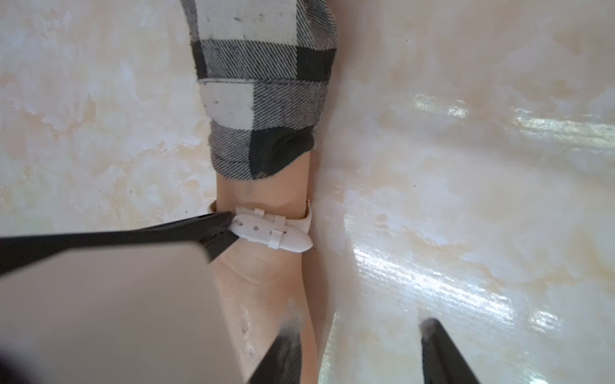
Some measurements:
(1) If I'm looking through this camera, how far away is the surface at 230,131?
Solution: ~149 millimeters.
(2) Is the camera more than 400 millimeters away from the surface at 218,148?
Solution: Nope.
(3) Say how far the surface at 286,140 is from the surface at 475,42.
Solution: ~95 millimeters.
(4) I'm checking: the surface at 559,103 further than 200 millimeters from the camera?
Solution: Nope.
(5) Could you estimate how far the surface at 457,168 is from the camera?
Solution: ~146 millimeters.
